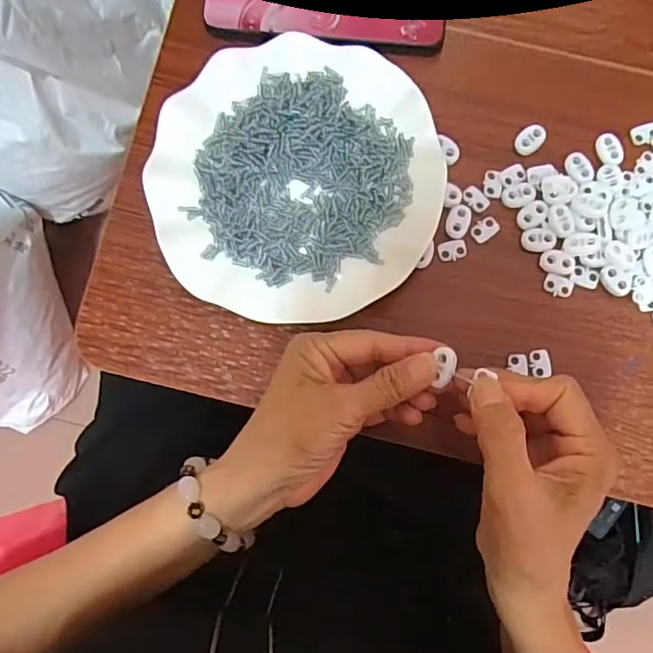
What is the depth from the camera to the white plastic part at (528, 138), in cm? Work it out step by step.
Opposite edges: (541, 125), (518, 154)
Actual size across the view ≈ 2.5 cm
Size in pixels = √((541 - 518)² + (154 - 125)²) = 37 px
Focal length ≈ 540 px
Distance from the camera = focal length × actual size / size in pixels = 540 × 2.5 / 37 = 36.5 cm
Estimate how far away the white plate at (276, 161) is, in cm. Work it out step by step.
Opposite edges: (141, 178), (447, 178)
Actual size across the view ≈ 20.1 cm
Size in pixels = 447 - 141 = 306 px
Distance from the camera = focal length × actual size / size in pixels = 540 × 20.1 / 306 = 35.5 cm
